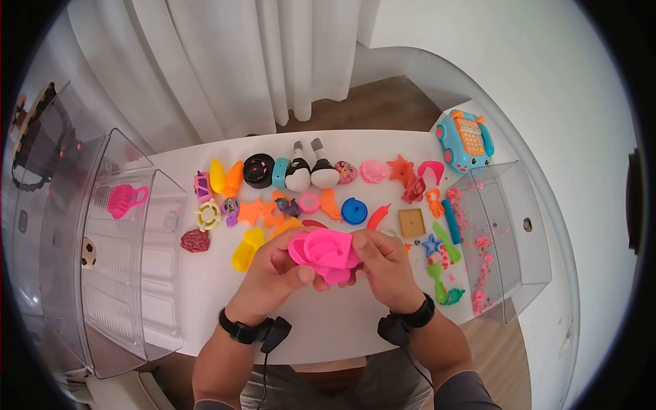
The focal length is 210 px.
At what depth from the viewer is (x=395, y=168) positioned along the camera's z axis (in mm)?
426

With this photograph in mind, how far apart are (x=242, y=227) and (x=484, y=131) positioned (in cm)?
60.5

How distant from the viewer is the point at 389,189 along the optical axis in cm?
41.3

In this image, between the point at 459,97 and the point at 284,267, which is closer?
the point at 284,267

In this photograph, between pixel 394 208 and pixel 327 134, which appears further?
pixel 327 134

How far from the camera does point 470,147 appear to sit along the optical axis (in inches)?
15.27

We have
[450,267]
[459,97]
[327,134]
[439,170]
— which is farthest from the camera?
[459,97]

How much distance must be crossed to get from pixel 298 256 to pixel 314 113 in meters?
1.178

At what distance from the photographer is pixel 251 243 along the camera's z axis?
0.356 m

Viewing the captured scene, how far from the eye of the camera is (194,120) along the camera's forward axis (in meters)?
0.681

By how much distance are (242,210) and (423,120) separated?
1.430 meters

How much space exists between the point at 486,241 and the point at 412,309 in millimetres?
285

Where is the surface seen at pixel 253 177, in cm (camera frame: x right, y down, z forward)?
(-13.0, -4.7, 38.1)

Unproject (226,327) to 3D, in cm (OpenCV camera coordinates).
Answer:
(-13.9, 18.0, 24.1)

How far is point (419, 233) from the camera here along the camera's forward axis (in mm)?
387

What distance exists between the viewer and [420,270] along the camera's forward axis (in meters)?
0.366

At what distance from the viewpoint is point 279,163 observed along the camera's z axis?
0.373m

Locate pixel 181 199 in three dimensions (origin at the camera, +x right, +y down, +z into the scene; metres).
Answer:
(-0.305, -0.007, 0.380)

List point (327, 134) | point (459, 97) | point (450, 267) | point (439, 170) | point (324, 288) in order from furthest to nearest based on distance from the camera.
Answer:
point (459, 97) → point (327, 134) → point (439, 170) → point (450, 267) → point (324, 288)

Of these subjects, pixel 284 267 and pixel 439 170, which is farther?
pixel 439 170

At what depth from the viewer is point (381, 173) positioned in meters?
0.421

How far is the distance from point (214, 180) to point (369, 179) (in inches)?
12.38

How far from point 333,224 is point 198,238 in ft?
0.865
